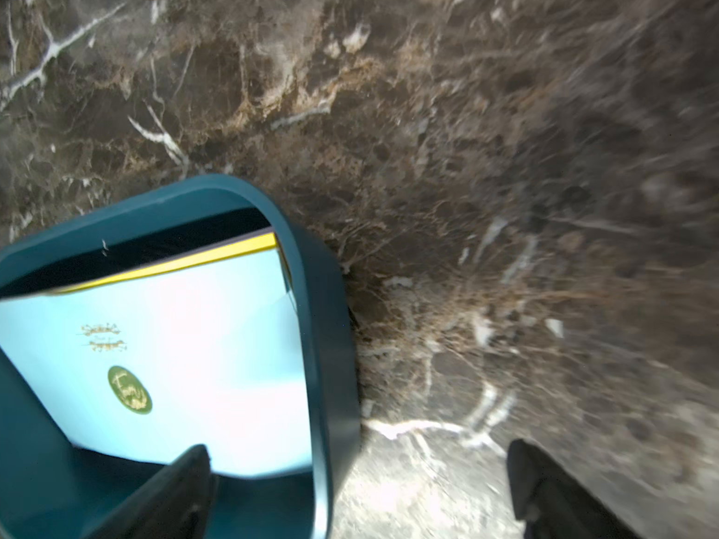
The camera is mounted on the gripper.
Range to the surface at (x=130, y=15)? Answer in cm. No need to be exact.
about 26 centimetres

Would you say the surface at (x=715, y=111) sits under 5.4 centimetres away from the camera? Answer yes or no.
no

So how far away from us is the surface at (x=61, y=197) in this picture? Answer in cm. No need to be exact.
about 28 centimetres

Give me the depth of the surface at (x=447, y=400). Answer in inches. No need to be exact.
about 6 inches

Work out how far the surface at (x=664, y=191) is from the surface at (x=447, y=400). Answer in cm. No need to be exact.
about 13 centimetres

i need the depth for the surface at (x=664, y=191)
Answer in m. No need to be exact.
about 0.13 metres

